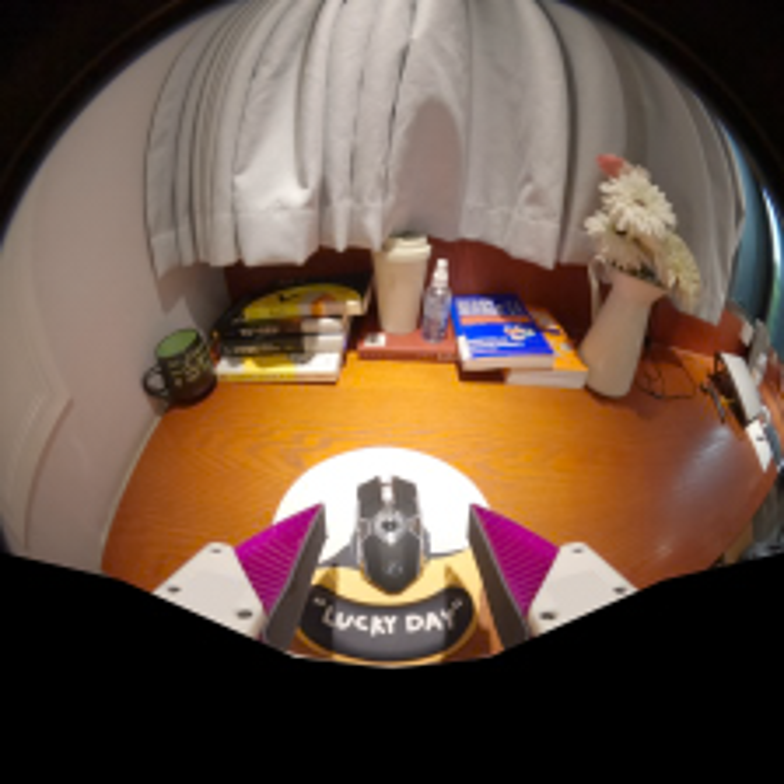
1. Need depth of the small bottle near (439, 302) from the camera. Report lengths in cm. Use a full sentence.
In this image, the depth of the small bottle near (439, 302) is roughly 45.3 cm.
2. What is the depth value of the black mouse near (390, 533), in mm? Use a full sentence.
Seen from the camera, the black mouse near (390, 533) lies at a depth of 248 mm.
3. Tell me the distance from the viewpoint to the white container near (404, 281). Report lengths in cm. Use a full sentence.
The estimated depth of the white container near (404, 281) from the camera is 45.2 cm.
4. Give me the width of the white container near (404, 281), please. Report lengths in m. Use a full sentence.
The white container near (404, 281) measures 0.071 m across.
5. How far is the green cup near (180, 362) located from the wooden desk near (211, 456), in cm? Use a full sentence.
Measured point to point, the green cup near (180, 362) and the wooden desk near (211, 456) are 14.8 cm apart.
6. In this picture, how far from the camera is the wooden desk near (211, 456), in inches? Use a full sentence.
From the viewpoint of this photo, the wooden desk near (211, 456) is 13.8 in away.
